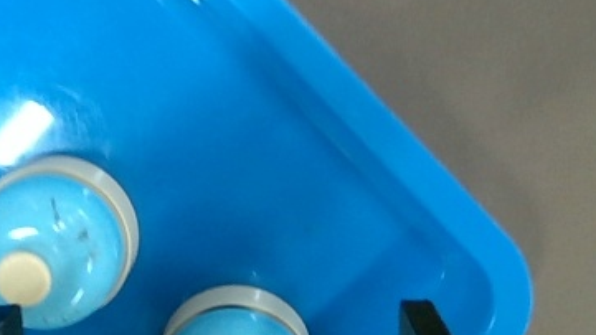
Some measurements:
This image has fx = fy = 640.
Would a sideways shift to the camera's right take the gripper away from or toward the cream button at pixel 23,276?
away from
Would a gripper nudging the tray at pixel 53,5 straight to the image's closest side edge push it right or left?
left
